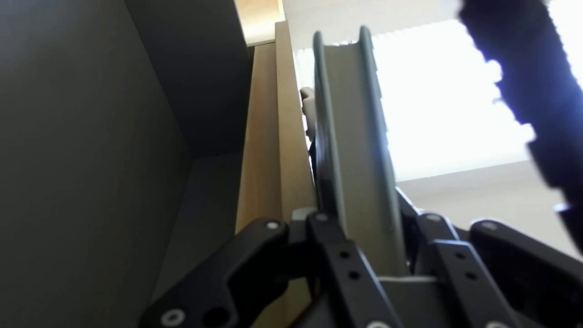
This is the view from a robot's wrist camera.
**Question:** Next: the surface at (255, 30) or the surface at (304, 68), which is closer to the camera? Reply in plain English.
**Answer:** It's the surface at (304, 68).

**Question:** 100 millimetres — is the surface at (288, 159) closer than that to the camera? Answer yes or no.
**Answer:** no

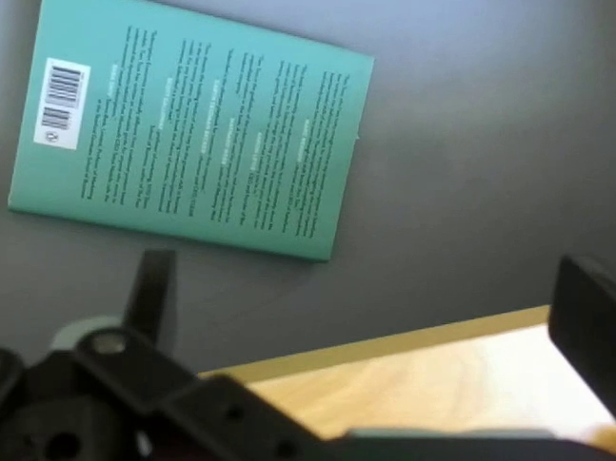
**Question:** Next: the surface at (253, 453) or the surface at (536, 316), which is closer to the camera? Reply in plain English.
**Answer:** It's the surface at (253, 453).

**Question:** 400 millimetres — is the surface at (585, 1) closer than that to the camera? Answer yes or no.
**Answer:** no

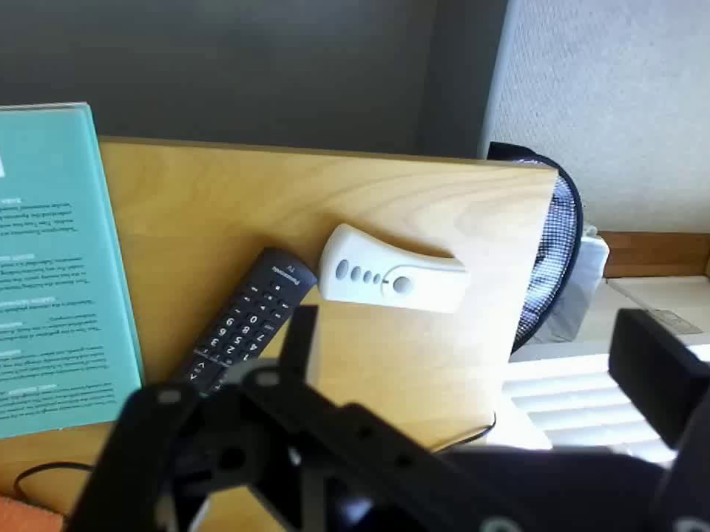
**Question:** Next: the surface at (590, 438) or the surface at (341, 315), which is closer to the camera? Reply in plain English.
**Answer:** It's the surface at (341, 315).

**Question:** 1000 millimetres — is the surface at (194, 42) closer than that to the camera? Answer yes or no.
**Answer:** yes

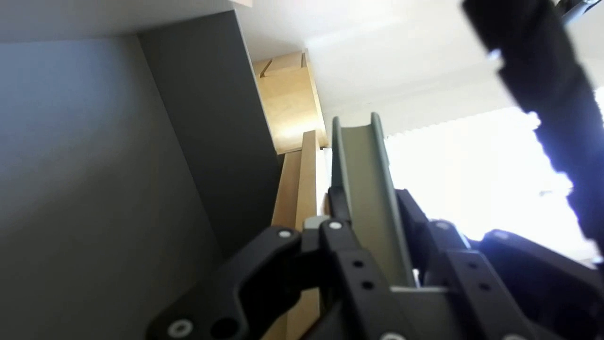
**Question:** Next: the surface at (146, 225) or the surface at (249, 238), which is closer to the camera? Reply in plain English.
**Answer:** It's the surface at (146, 225).

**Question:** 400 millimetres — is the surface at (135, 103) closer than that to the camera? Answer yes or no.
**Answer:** no

